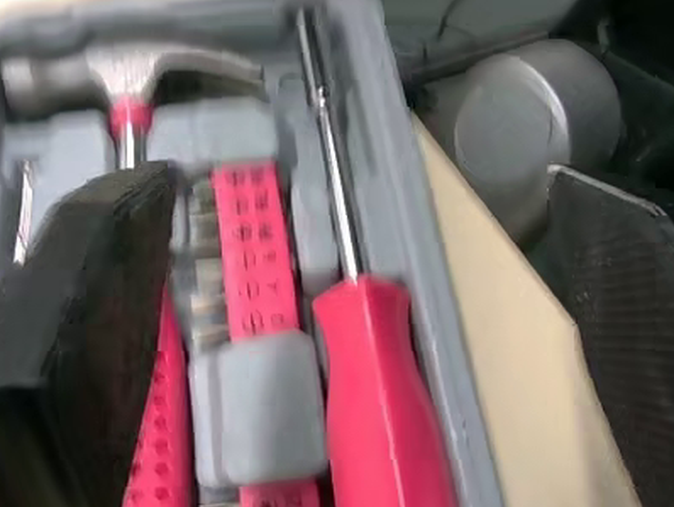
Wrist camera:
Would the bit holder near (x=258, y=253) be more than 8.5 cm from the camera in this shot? yes
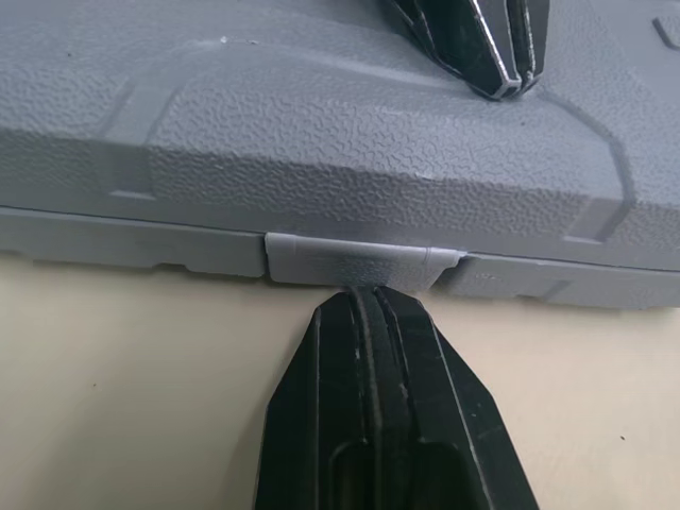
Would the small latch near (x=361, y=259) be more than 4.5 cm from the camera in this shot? yes
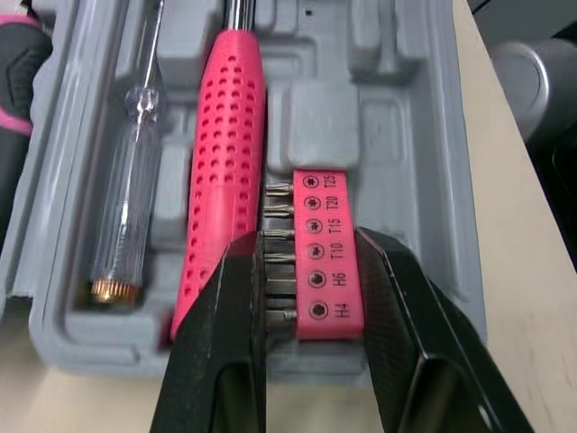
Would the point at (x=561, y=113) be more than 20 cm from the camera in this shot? yes
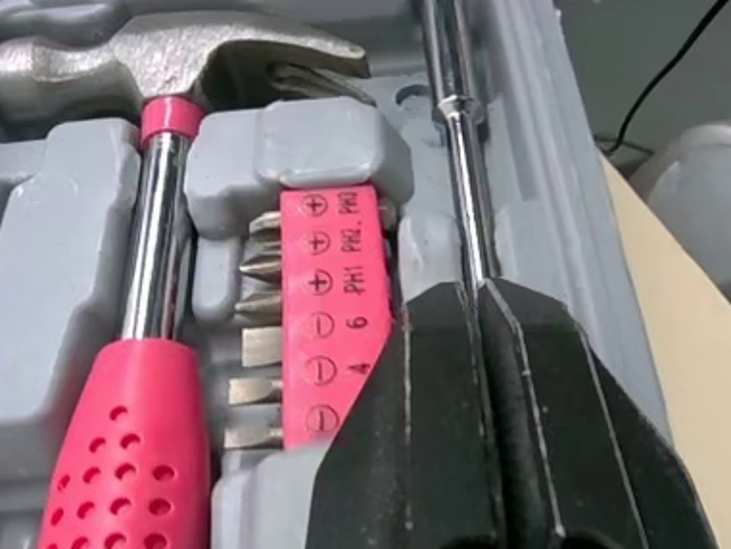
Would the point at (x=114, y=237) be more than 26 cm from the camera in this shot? no
